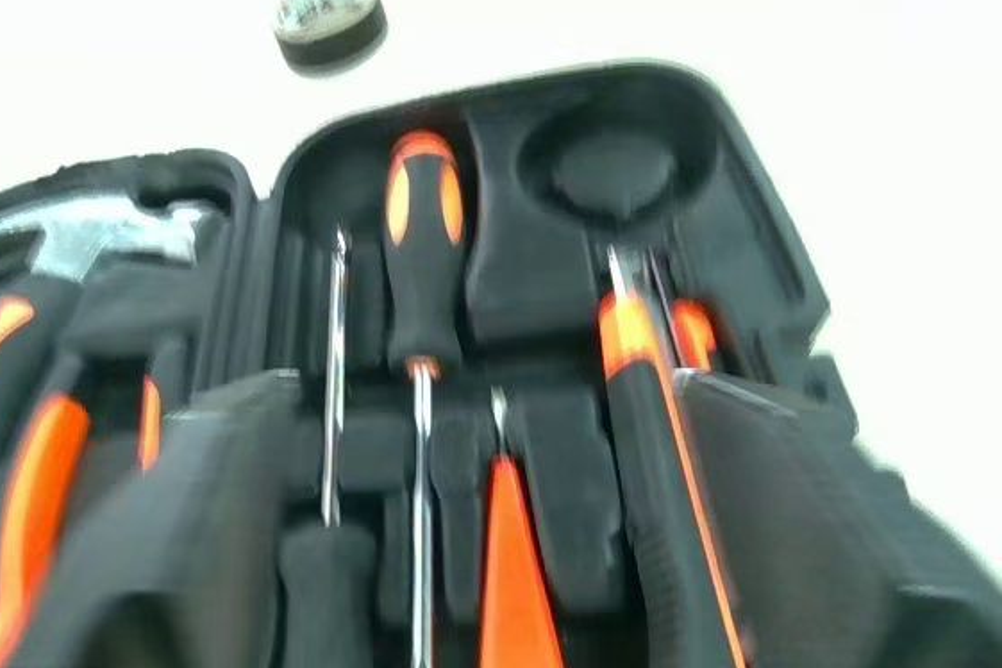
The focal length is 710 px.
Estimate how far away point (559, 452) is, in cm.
16.3
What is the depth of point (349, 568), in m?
0.16
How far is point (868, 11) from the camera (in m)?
0.24
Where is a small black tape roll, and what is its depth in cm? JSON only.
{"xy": [329, 20], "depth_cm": 29.7}
